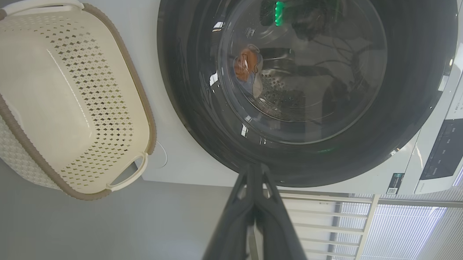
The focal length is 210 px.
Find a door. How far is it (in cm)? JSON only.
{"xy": [190, 110], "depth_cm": 37.7}
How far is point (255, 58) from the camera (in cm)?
39.7
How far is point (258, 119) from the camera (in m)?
0.449
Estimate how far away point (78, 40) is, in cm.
34.9
